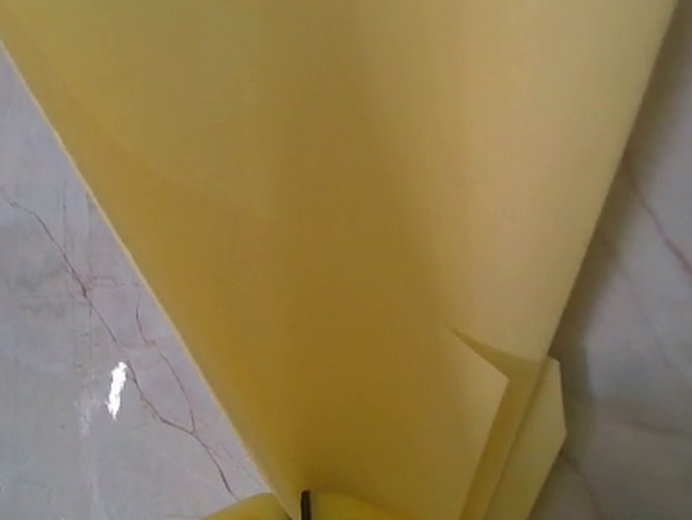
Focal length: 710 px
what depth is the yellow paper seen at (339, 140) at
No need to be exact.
88 mm
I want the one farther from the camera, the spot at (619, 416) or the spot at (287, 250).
the spot at (287, 250)
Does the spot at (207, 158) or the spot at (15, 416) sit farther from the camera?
the spot at (15, 416)
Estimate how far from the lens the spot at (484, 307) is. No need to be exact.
78 mm
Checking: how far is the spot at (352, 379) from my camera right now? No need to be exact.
92 mm
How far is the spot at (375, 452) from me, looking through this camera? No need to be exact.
90 mm
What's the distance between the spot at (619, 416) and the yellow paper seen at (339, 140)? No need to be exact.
44 mm
